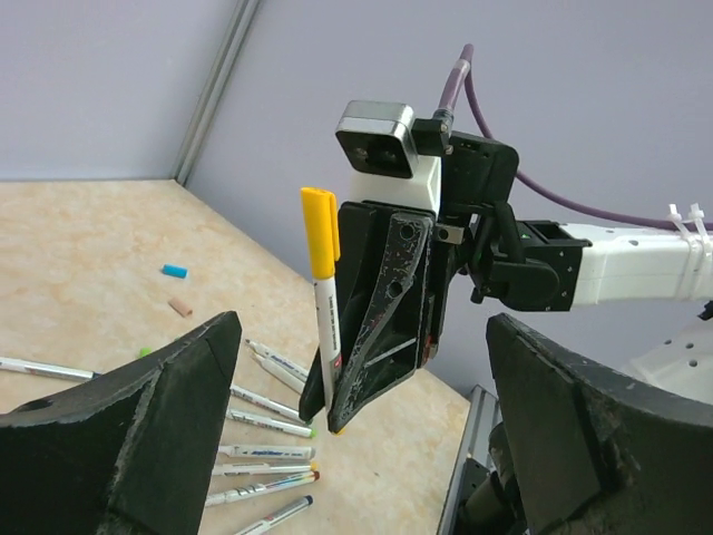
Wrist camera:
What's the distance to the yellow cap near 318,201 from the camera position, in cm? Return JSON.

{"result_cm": 18.3}

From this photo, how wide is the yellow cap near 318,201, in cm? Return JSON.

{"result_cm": 1.4}

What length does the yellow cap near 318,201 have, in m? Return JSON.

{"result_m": 0.040}

